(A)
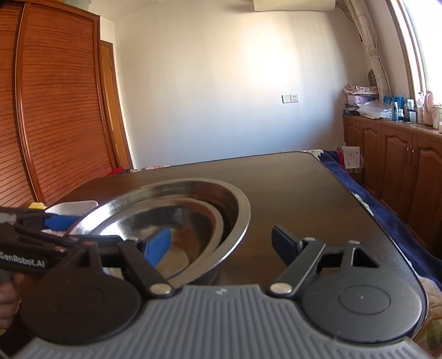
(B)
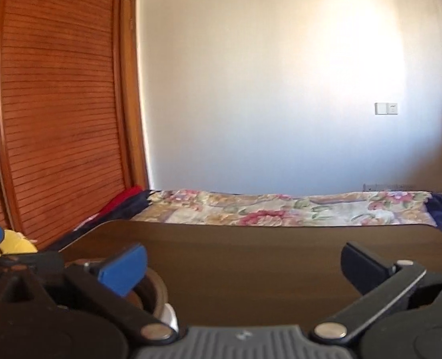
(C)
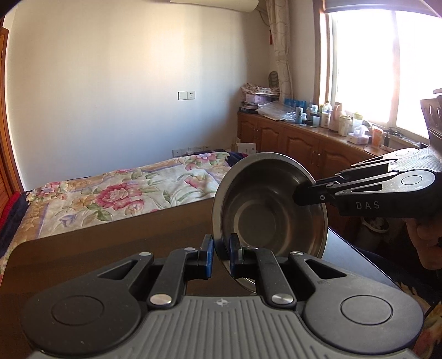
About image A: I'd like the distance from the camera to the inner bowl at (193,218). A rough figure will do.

7 inches

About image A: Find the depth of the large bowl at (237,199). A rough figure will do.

6 inches

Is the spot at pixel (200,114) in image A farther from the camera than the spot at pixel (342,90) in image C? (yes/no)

yes

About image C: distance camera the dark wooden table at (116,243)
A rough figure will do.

13 inches

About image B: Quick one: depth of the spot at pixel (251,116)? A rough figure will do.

87 inches

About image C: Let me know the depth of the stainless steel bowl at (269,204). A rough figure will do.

9 inches

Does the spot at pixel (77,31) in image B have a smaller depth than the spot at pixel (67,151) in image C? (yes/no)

yes

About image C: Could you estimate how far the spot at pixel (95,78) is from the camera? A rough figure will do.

56 inches

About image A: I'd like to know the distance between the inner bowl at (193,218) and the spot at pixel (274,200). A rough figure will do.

5 inches

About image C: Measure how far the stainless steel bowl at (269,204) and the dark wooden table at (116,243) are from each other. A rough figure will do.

11 inches

